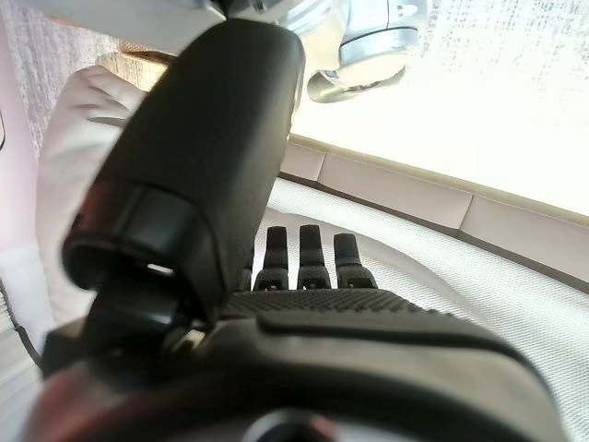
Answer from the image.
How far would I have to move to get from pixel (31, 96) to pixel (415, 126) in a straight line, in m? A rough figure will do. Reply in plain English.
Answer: ~1.60 metres
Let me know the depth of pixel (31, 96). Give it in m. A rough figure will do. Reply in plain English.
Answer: 1.16 metres from the camera.
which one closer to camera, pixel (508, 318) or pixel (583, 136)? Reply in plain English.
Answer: Pixel (508, 318) is nearer.
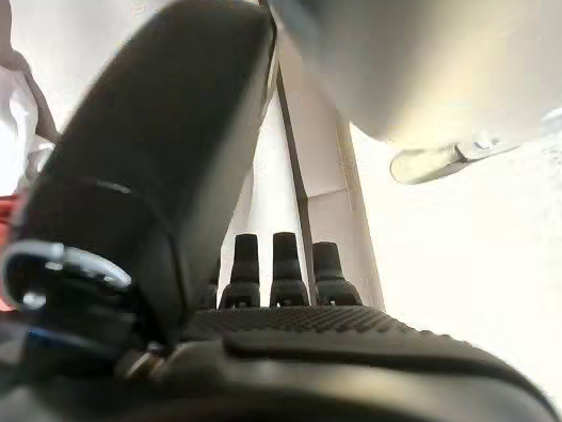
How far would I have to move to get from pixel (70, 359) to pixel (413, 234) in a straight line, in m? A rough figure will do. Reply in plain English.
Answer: ~0.18 metres
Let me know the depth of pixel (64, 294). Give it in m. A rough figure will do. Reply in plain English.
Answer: 0.05 metres from the camera.
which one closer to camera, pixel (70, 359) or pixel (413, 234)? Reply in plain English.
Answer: Pixel (70, 359) is nearer.
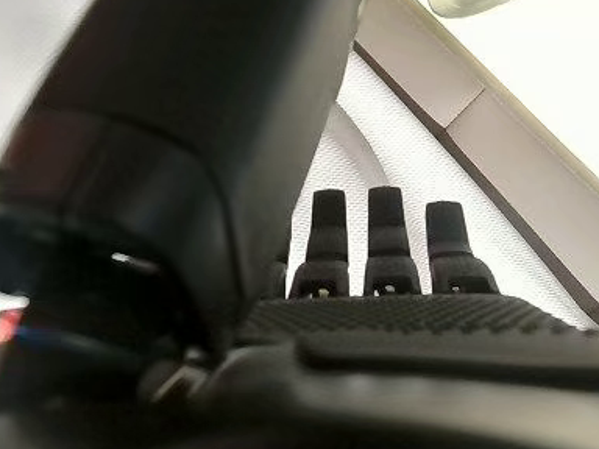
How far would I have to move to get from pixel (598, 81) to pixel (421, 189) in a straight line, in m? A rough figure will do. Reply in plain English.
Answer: ~0.30 metres
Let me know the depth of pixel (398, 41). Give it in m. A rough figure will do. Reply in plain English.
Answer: 0.49 metres from the camera.
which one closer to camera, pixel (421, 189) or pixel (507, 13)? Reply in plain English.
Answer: Pixel (421, 189) is nearer.
